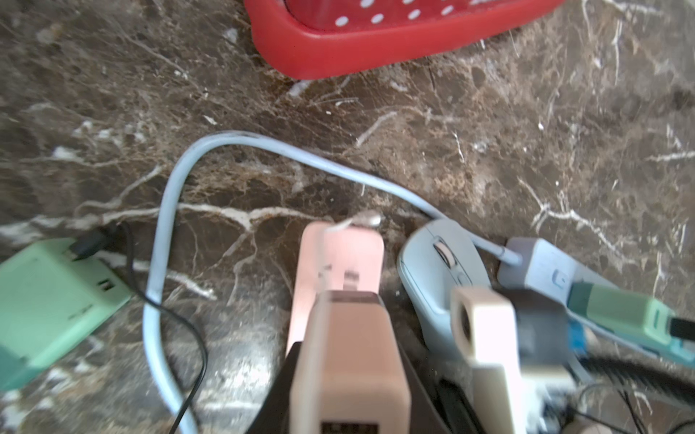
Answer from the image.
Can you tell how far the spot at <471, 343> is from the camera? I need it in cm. Looks like 12.4 centimetres.
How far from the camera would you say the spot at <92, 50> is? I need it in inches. Somewhere near 4.9 inches.
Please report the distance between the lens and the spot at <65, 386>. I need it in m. The camera is 0.124 metres from the spot at <65, 386>.
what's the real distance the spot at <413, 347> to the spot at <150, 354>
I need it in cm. Close to 17.2 centimetres.
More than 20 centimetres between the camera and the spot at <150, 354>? Nope.
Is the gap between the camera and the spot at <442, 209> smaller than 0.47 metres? Yep.
